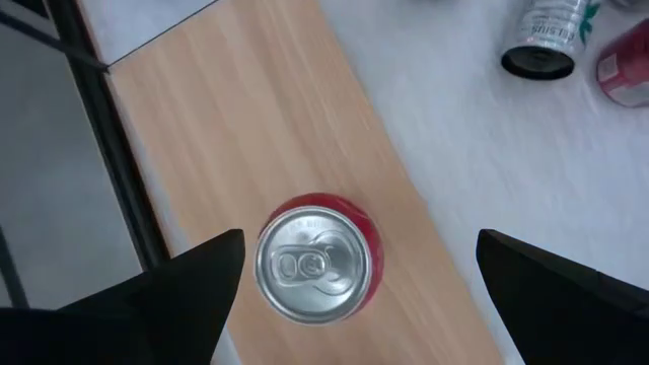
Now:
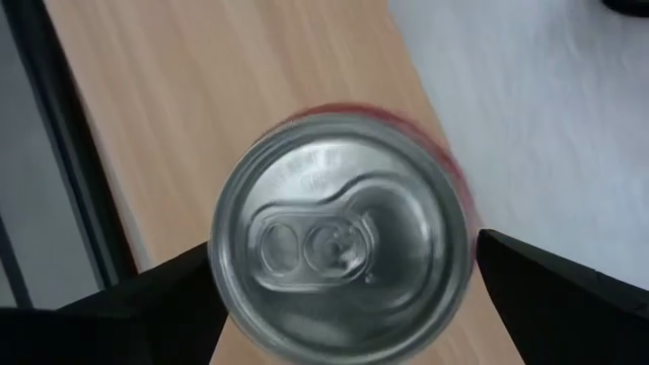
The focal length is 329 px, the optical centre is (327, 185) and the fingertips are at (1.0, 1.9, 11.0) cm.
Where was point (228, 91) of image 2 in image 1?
[250, 139]
